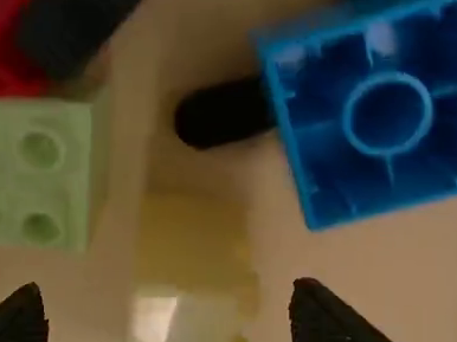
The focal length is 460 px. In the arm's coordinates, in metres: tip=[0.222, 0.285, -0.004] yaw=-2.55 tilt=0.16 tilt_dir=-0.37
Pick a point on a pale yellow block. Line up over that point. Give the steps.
Pale yellow block: at (194, 249)
Where the gripper would land: (170, 307)
Offset right in the image ≈ 0.005 m
Offset up in the image ≈ 0.013 m
Image right, in the arm's axes = (cos(yaw), sin(yaw)) = (cos(-2.55), sin(-2.55)) = (-0.830, -0.558)
Image up, in the arm's axes = (-sin(yaw), cos(yaw)) = (0.558, -0.830)
Move = offset right × image right + offset up × image up = 0.005 × (-0.830, -0.558) + 0.013 × (0.558, -0.830) = (0.003, -0.014) m
New position = tip + move = (0.222, 0.285) + (0.003, -0.014) = (0.225, 0.271) m
Distance to move = √(0.003² + (-0.014)²) = 0.014 m
Lined up before the move (within 0.02 m)? 0.014 < 0.02, so yes
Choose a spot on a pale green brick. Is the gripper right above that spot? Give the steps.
Pale green brick: at (5, 165)
Where the gripper would land: (170, 307)
Offset right in the image ≈ -0.031 m
Offset up in the image ≈ 0.031 m
Image right, in the arm's axes = (cos(yaw), sin(yaw)) = (cos(-2.55), sin(-2.55)) = (-0.830, -0.558)
Image up, in the arm's axes = (-sin(yaw), cos(yaw)) = (0.558, -0.830)
Move = offset right × image right + offset up × image up = -0.031 × (-0.830, -0.558) + 0.031 × (0.558, -0.830) = (0.043, -0.008) m
New position = tip + move = (0.222, 0.285) + (0.043, -0.008) = (0.265, 0.277) m
Distance to move = √(0.043² + (-0.008)²) = 0.044 m
Lined up (within 0.02 m)? 0.044 ≥ 0.02, so no
